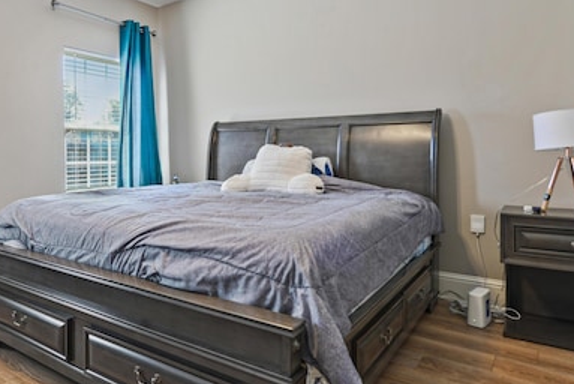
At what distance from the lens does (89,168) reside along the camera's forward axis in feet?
13.2

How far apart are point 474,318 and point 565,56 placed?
1685 millimetres

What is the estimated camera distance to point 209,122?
4.39 m

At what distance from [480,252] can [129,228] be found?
247 centimetres

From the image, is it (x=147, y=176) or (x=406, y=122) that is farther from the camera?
(x=147, y=176)

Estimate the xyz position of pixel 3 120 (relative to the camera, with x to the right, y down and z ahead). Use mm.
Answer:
(-2268, -567, 3224)

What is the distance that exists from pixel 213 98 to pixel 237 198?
2.05 m

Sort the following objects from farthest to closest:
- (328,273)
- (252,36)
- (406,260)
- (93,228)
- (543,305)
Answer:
(252,36), (543,305), (406,260), (93,228), (328,273)

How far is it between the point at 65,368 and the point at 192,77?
3273mm

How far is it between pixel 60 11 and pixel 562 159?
389cm

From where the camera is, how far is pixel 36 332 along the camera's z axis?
194 cm

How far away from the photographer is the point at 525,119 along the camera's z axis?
306 centimetres

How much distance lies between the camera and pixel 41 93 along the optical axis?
3474mm

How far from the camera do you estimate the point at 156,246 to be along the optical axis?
1607mm

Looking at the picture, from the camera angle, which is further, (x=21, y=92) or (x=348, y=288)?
(x=21, y=92)

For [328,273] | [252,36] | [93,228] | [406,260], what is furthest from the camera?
[252,36]

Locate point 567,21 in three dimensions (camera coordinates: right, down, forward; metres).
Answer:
(1.68, -1.05, 2.91)

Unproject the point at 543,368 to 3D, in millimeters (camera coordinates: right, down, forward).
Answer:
(1193, 828, 2374)

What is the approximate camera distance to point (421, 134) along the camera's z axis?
324 centimetres

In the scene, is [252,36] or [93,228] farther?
[252,36]

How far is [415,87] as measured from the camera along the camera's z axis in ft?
11.1

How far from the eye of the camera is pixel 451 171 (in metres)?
3.31

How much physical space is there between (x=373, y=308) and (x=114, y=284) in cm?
102
